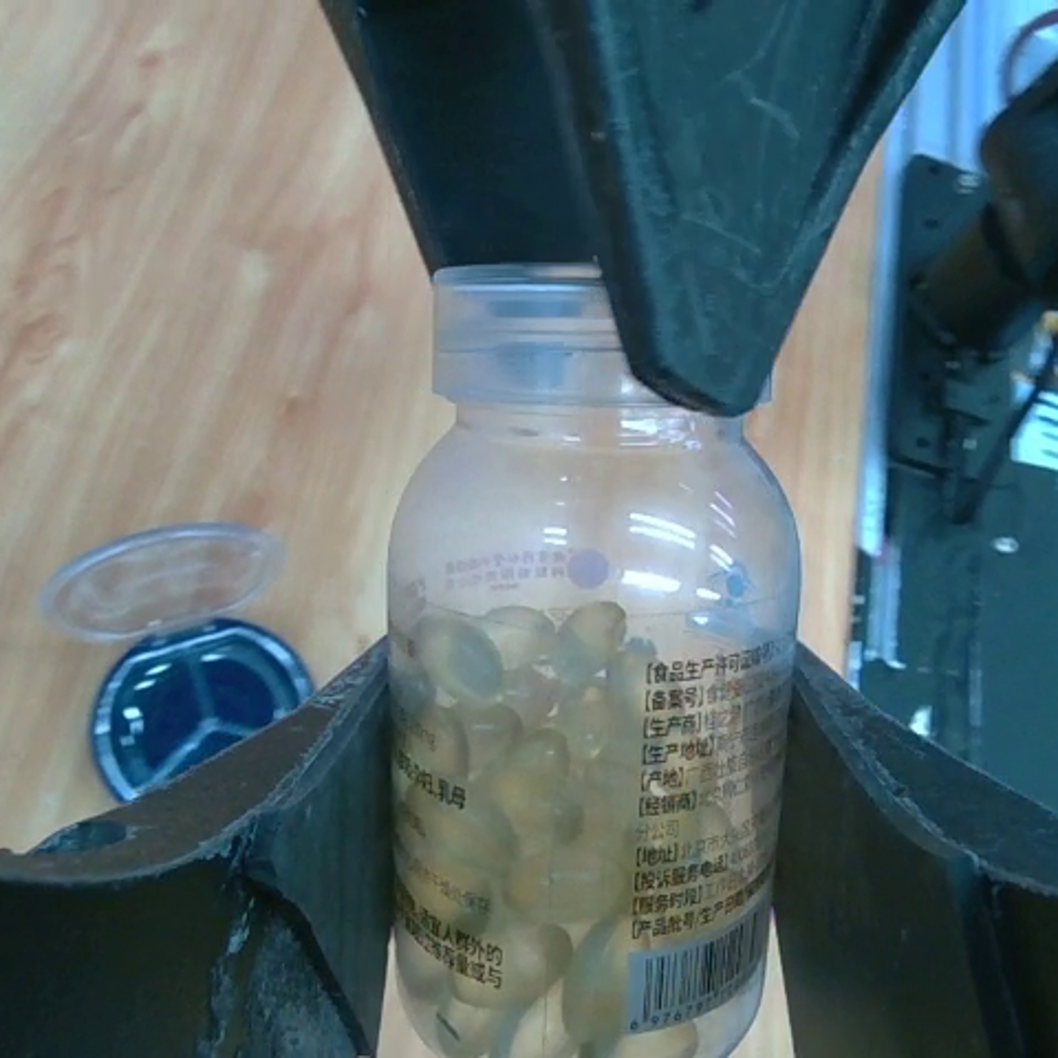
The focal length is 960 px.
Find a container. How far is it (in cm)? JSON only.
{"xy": [591, 552], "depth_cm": 9.7}
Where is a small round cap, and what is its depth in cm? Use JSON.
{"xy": [175, 574], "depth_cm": 35.8}
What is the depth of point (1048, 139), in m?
0.40
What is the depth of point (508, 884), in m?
0.10
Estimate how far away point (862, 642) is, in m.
0.43
